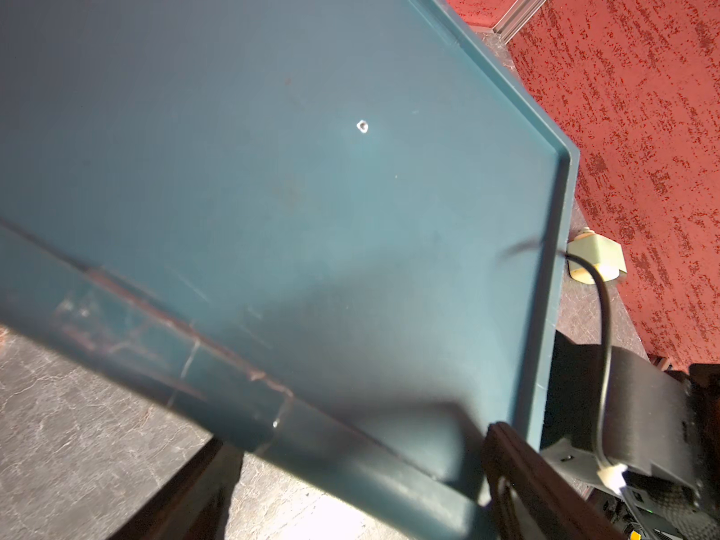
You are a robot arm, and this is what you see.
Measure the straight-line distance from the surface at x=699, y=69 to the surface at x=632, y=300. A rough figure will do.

approximately 0.39 m

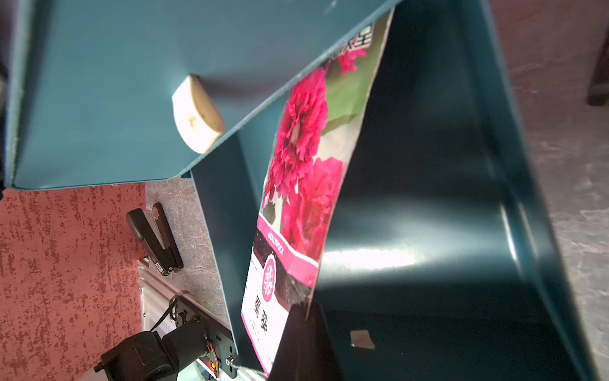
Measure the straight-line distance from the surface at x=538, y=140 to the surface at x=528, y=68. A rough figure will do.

approximately 0.05 m

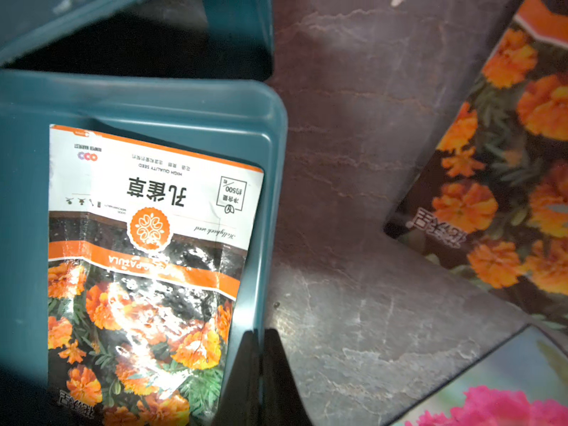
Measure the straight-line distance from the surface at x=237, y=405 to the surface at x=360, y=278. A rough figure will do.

approximately 0.10 m

